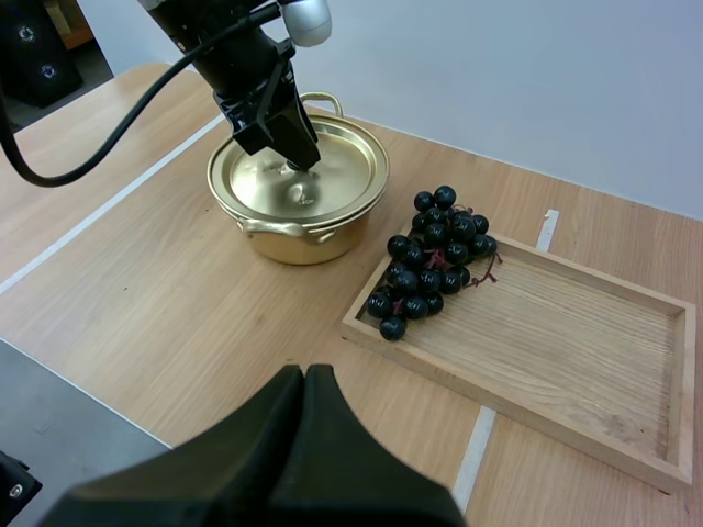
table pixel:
144,298
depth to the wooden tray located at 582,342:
36 cm
